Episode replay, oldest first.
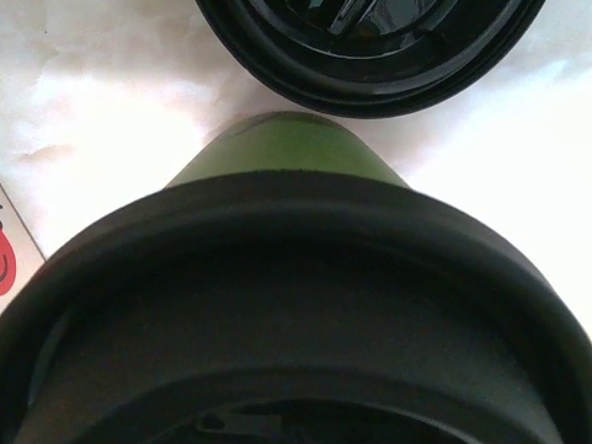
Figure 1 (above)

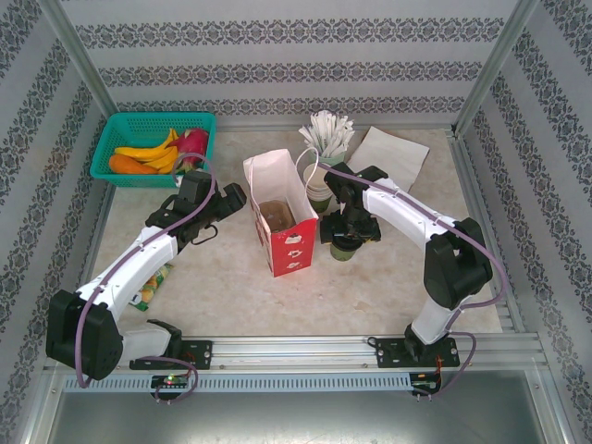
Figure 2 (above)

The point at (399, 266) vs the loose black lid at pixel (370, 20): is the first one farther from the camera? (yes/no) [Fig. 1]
No
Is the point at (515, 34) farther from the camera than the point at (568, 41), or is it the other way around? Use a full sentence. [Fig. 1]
Seen from the camera, of the point at (515, 34) and the point at (568, 41) the further one is the point at (568, 41).
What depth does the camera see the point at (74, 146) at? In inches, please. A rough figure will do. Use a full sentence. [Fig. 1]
From the lens, the point at (74, 146) is about 6 in away.
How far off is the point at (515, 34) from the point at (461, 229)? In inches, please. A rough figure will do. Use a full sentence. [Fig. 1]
The point at (515, 34) lies at a distance from the point at (461, 229) of about 3 in.
